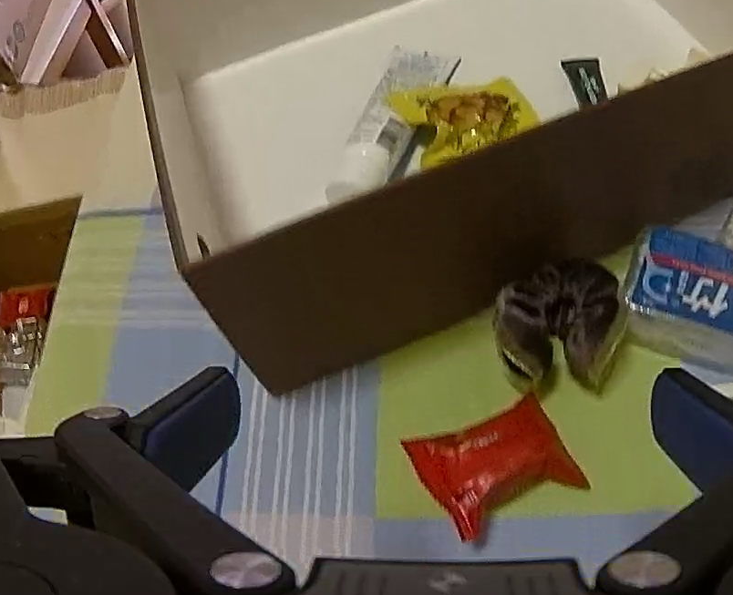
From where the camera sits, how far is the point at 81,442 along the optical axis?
0.301 feet

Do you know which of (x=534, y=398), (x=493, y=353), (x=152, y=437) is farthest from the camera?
(x=493, y=353)

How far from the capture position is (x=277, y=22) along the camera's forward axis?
436mm

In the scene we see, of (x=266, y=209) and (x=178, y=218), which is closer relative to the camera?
(x=178, y=218)

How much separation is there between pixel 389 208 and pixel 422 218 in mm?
18

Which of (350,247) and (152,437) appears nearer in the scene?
(152,437)

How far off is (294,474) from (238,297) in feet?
0.33

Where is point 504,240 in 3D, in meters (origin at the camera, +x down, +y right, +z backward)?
(-0.024, 0.059, -0.286)

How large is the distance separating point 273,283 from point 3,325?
0.59 meters

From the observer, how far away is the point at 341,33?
45.3cm

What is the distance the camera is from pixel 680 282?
295mm

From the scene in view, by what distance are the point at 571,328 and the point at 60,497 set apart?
239 mm

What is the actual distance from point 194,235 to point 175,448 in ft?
0.55

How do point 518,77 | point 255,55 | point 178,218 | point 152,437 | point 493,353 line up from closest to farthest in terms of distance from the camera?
point 152,437
point 178,218
point 493,353
point 518,77
point 255,55

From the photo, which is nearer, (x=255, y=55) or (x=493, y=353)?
(x=493, y=353)

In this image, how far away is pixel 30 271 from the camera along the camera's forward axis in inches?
28.06

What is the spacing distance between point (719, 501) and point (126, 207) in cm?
39.6

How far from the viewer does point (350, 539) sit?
28.9 centimetres

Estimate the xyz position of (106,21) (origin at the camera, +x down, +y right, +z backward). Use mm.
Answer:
(-582, -588, -1327)

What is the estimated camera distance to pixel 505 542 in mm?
277

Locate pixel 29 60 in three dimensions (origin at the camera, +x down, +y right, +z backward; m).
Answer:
(-0.404, -0.624, -1.070)

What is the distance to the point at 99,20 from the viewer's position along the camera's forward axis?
51.42 inches

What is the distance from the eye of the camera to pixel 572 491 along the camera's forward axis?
11.15 inches
